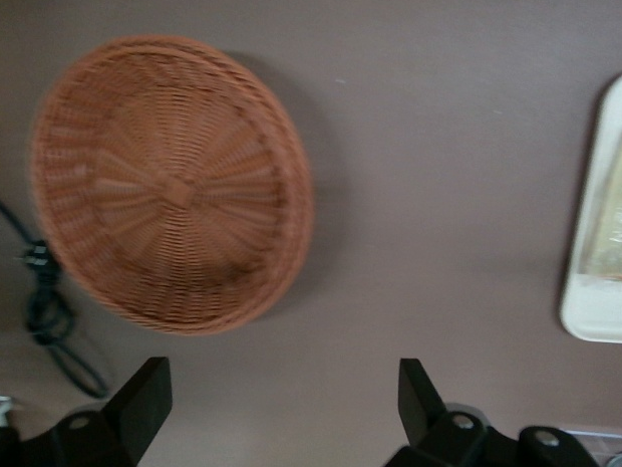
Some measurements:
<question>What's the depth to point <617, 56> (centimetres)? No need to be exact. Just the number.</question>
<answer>34</answer>
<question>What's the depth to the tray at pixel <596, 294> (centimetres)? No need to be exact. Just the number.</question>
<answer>39</answer>
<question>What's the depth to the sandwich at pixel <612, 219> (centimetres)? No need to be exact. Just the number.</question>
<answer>37</answer>
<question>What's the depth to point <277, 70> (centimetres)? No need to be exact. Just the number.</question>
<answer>38</answer>
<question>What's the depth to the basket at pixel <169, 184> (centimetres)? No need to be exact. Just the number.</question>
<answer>42</answer>
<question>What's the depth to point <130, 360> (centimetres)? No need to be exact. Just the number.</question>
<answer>51</answer>
